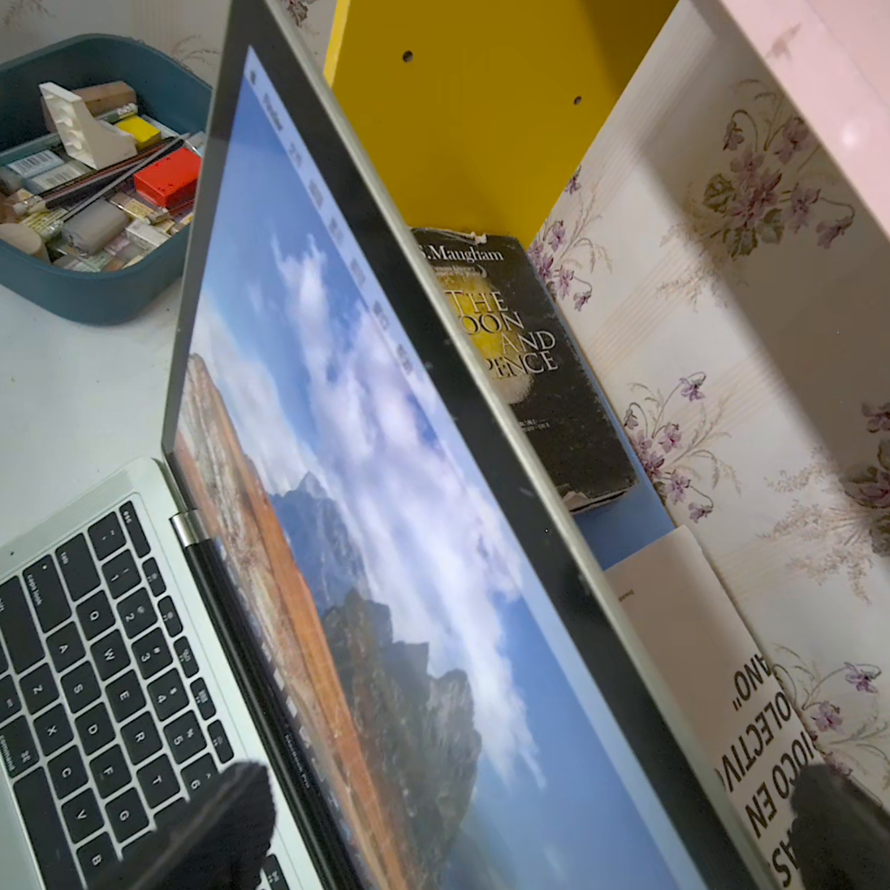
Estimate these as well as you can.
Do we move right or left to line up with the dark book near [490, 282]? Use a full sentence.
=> With the gripper as reference, the dark book near [490, 282] sits to the left.
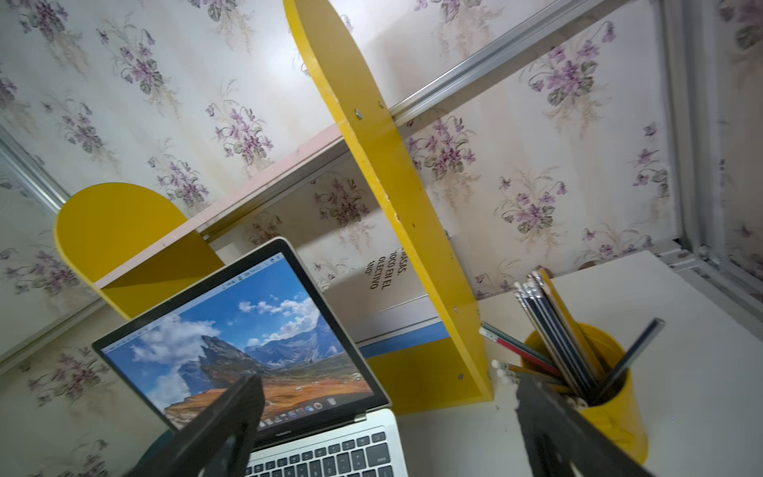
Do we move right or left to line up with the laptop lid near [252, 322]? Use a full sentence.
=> With the gripper as reference, the laptop lid near [252, 322] sits to the left.
